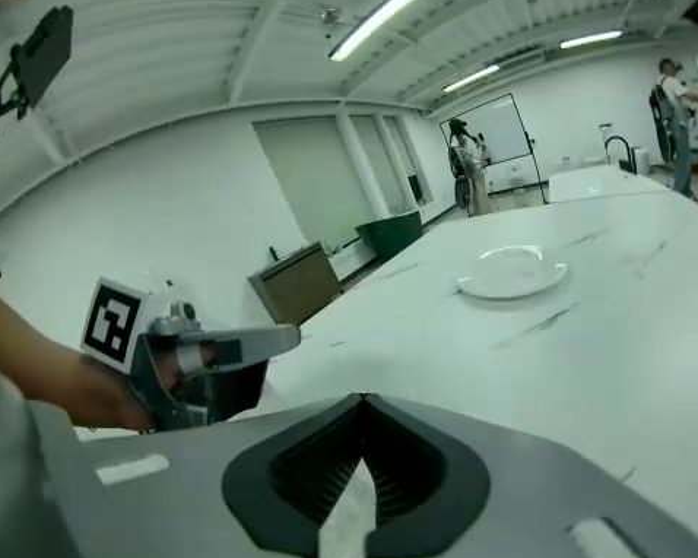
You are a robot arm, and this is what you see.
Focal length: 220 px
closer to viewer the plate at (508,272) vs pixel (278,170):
plate at (508,272)
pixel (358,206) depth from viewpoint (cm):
362
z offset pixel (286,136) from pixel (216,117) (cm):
68
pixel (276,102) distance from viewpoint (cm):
270
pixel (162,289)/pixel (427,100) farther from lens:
pixel (427,100)
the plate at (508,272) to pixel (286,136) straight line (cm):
355
